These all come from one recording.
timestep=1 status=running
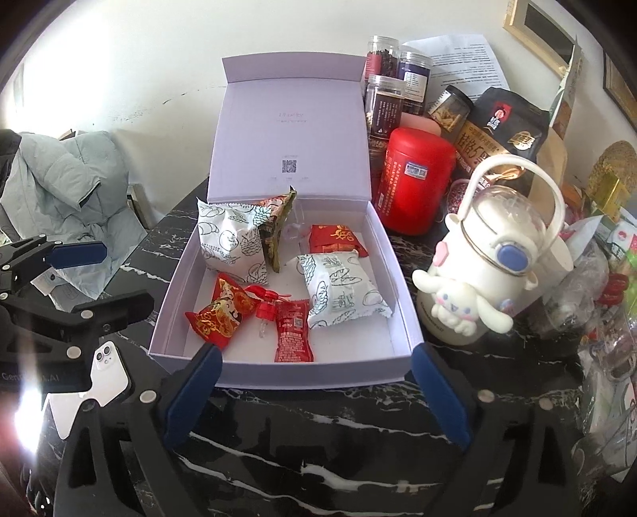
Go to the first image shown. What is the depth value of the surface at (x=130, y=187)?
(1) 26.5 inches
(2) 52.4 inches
1
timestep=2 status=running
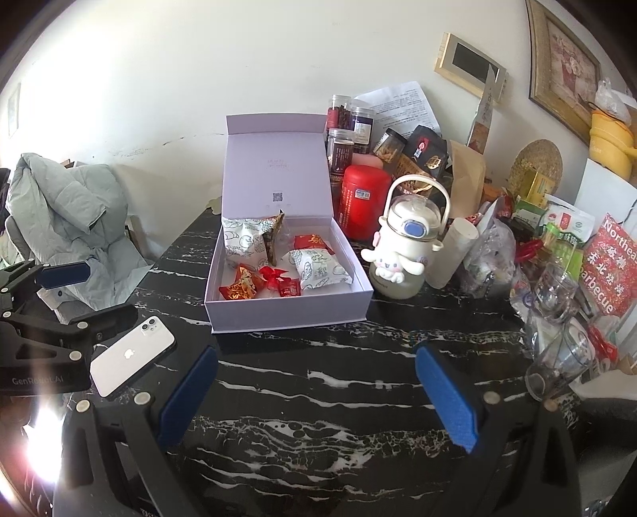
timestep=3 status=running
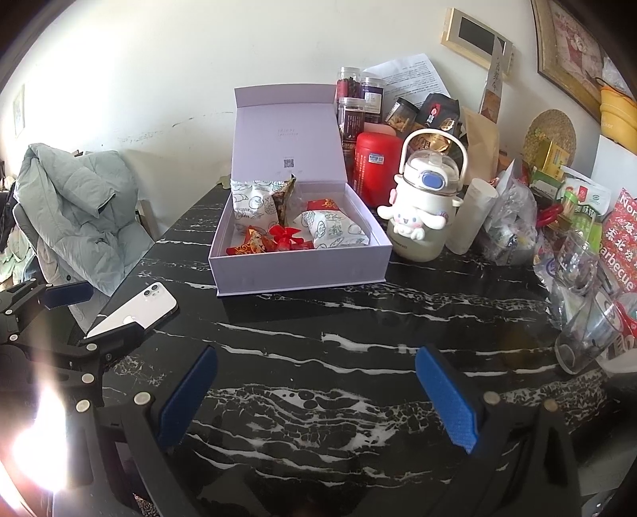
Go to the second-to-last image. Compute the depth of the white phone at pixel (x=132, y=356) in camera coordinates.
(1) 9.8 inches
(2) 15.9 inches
1
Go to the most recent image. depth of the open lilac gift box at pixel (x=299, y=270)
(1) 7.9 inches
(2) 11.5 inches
2
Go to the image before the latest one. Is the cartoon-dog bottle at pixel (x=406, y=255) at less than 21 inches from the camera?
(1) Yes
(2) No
1
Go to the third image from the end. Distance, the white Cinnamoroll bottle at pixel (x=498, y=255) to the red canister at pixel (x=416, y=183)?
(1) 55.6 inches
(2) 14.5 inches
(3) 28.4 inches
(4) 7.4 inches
4
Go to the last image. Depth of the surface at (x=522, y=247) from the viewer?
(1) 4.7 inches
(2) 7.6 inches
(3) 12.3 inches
3
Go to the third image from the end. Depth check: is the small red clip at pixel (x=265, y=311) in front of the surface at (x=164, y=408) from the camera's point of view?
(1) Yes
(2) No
2
